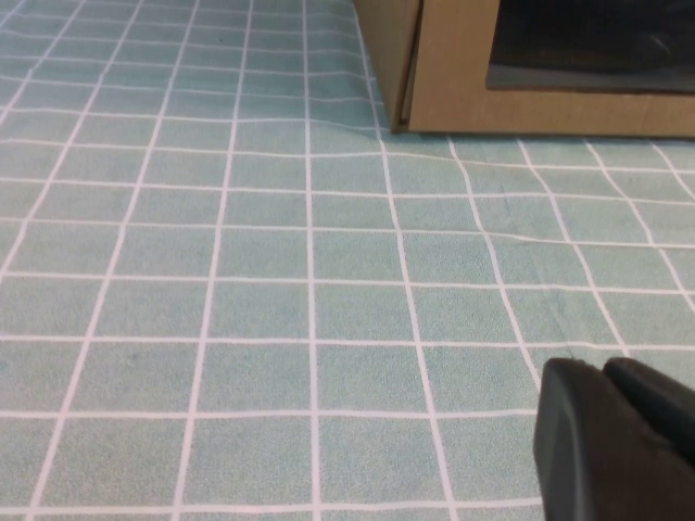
Tell me the distance from the camera to point (x=66, y=318).
A. 28.9 cm B. 40.6 cm C. 20.5 cm
Answer:
A.
Work out how far point (x=462, y=159) is from the camera's viewpoint.
A. 42.2 cm B. 64.4 cm
Answer:
A.
Could you check if point (x=85, y=228) is closer to the camera than 40 cm?
A. No B. Yes
Answer:
B.
How much distance lies between point (x=462, y=159) and point (x=660, y=160), point to point?
A. 13.4 cm B. 27.9 cm
Answer:
A.
Compute the depth of point (x=660, y=160) in camera coordinates.
A. 43.8 cm B. 24.4 cm
Answer:
A.
